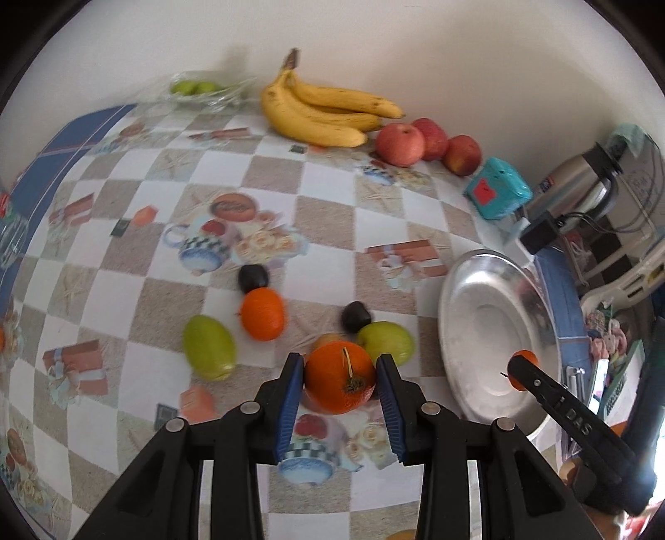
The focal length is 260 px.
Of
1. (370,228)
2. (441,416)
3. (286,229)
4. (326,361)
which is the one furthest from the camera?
(370,228)

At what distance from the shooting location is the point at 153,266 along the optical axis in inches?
7.61

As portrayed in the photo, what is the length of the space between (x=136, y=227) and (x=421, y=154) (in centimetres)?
38.2

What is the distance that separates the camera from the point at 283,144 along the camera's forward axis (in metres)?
0.301

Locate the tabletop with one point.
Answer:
(324, 199)

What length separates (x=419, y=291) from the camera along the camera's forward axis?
0.260 meters

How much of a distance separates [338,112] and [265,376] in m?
0.382

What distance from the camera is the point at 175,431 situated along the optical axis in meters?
0.058

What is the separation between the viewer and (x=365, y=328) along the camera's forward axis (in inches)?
7.74

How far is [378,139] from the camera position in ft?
1.057

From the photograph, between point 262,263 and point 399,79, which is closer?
point 262,263

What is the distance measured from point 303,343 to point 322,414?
0.199 feet

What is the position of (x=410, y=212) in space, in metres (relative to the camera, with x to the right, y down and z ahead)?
(0.094, -0.103, 0.307)

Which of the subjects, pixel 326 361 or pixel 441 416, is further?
pixel 326 361

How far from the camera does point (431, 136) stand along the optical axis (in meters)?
0.341

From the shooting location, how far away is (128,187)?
0.213 meters

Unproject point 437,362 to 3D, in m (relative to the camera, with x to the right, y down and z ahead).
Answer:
(0.099, 0.069, 0.232)

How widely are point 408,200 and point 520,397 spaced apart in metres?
0.299
